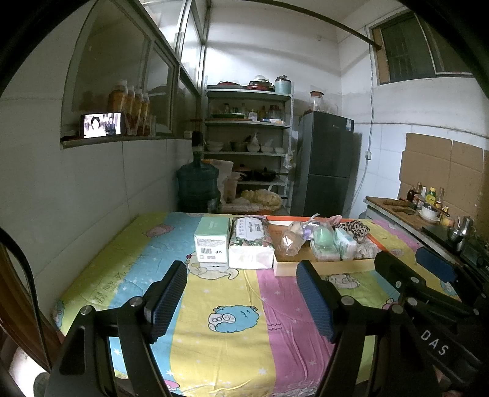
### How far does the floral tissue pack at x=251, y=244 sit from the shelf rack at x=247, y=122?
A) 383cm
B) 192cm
B

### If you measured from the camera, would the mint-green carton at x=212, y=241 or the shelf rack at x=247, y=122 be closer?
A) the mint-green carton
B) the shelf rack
A

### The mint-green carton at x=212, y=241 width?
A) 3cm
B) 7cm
B

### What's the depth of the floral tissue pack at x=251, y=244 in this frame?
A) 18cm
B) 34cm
B

